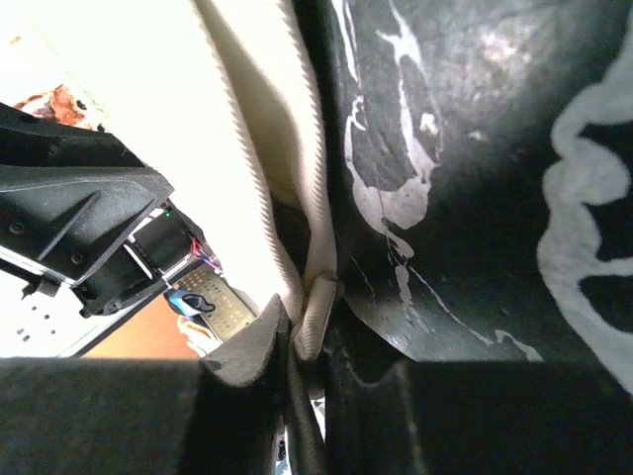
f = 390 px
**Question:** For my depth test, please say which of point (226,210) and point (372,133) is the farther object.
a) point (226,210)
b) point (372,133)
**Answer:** a

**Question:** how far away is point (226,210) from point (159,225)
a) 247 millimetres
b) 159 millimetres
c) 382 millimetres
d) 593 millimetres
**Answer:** c

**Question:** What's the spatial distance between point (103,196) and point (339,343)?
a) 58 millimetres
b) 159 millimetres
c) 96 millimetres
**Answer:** b

